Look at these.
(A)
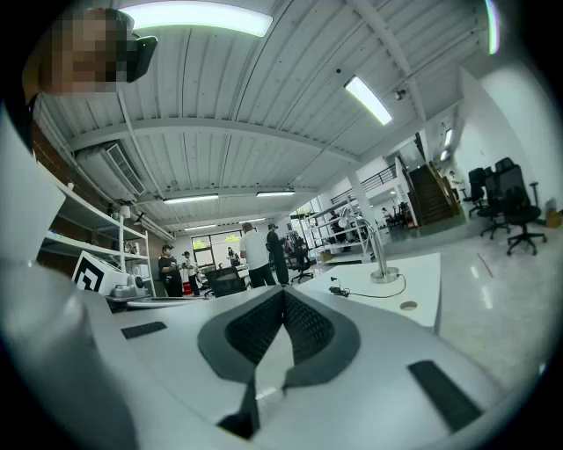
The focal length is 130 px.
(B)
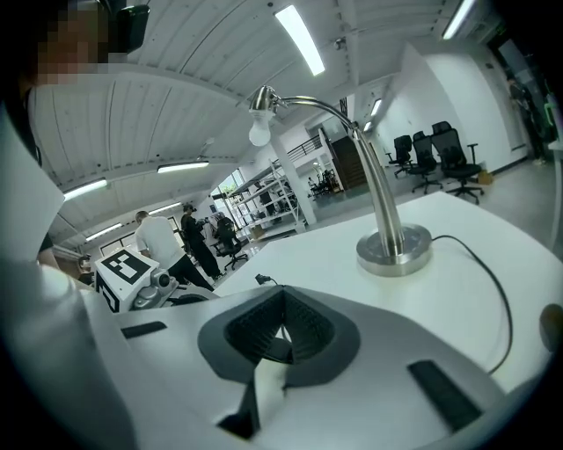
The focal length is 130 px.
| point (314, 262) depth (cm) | 34 |
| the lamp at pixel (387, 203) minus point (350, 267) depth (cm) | -6 |
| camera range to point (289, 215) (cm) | 394 |
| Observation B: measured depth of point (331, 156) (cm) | 409 |
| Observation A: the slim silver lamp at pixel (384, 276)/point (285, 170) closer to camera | slim silver lamp at pixel (384, 276) |
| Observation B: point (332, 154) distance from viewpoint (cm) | 409 |
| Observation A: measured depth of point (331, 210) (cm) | 418 |
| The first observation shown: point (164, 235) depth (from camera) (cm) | 377 |
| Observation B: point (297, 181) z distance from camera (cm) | 325 |
